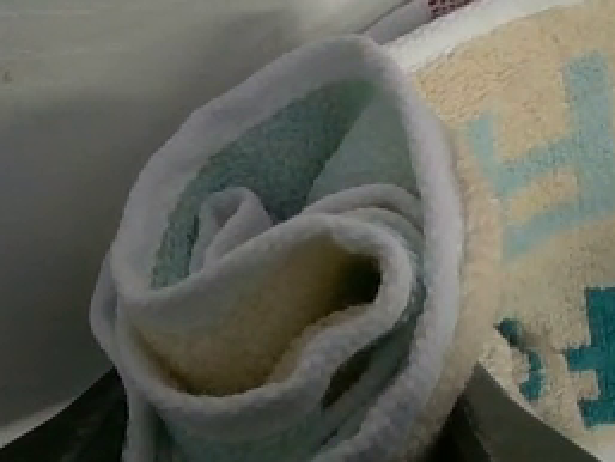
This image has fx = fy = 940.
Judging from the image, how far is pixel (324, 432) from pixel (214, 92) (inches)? 2.0
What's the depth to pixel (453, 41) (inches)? 5.4
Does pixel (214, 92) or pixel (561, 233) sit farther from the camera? pixel (561, 233)
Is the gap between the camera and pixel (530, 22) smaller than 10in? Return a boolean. true
